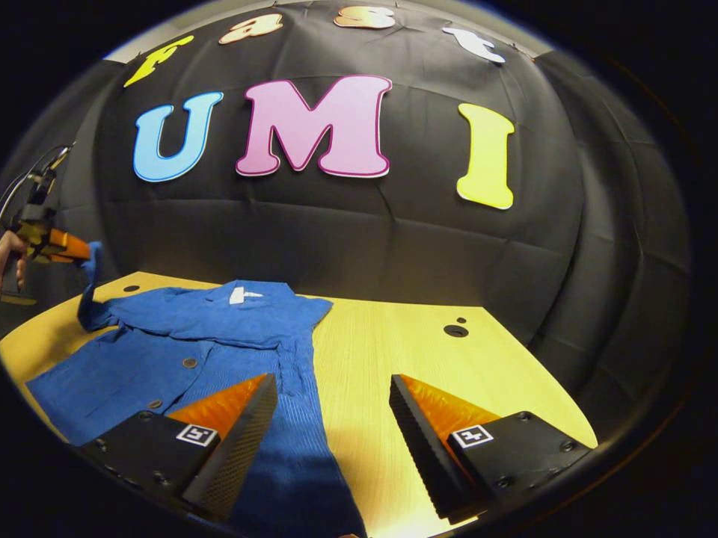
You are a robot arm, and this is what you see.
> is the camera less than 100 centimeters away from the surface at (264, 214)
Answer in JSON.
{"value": true}
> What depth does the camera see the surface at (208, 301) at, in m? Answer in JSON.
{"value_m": 0.456}
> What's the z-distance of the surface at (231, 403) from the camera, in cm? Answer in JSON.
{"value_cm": 8.9}
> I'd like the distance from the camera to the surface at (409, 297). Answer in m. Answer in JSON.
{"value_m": 0.601}
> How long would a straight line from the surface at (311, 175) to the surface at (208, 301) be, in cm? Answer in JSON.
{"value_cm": 39.4}
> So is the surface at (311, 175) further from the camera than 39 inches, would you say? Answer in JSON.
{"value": false}
